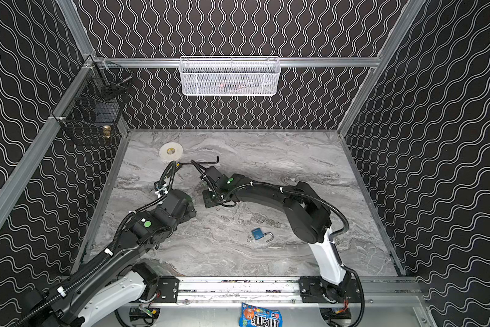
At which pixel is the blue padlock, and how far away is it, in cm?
(257, 233), 87.4 cm
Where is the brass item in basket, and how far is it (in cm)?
(106, 128), 82.6 cm
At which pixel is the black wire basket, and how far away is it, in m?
(91, 113), 0.956 m
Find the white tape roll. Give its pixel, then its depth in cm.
(170, 151), 112.9 cm
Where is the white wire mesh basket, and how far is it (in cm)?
(227, 76), 61.5 cm
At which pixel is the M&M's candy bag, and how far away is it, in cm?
(250, 315), 70.1 cm
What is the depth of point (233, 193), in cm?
67.9
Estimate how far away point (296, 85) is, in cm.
105.2
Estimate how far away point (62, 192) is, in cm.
77.8
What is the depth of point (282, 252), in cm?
83.9
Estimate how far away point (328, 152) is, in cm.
114.3
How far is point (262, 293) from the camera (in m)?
0.768
